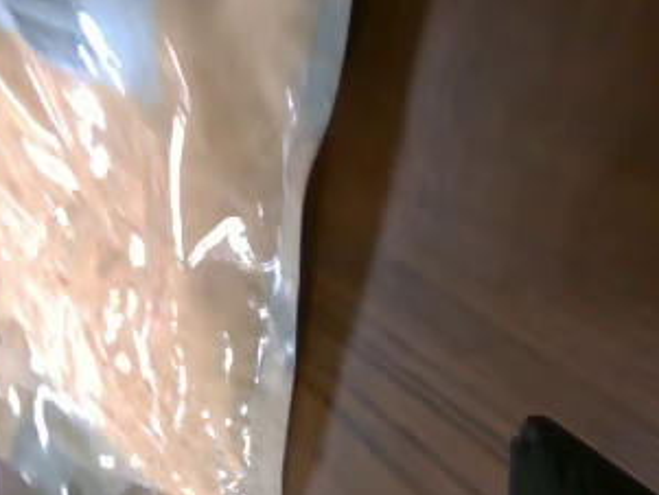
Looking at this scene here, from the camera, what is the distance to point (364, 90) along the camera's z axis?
131 mm

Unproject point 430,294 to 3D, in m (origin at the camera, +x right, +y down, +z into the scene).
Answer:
(0.018, 0.009, 0.137)

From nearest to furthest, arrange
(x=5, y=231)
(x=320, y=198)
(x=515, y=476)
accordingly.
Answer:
(x=515, y=476) < (x=320, y=198) < (x=5, y=231)

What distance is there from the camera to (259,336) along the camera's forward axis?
0.552 ft

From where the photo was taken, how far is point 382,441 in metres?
0.158

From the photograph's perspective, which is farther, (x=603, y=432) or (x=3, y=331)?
(x=3, y=331)

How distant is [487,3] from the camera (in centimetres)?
11.1

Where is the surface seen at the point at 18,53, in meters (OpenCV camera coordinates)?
(-0.084, -0.052, 0.180)

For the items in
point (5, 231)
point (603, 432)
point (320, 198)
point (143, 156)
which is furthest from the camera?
point (5, 231)

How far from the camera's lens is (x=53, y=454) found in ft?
0.852

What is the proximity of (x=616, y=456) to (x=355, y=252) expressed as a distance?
56mm

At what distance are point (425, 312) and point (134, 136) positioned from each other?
0.081 meters

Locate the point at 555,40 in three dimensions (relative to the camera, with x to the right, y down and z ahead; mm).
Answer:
(33, -31, 107)

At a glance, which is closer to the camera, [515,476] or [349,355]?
[515,476]

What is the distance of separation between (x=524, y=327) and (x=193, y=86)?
0.266ft

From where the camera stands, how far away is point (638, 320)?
0.374 feet

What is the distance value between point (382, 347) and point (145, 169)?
0.071m

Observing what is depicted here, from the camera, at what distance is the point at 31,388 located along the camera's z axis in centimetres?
25.2

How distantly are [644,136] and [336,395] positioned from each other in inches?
3.41

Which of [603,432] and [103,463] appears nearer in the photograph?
[603,432]

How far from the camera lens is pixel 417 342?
0.467 feet

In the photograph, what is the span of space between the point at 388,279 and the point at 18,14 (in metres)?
0.118

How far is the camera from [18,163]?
0.202 m
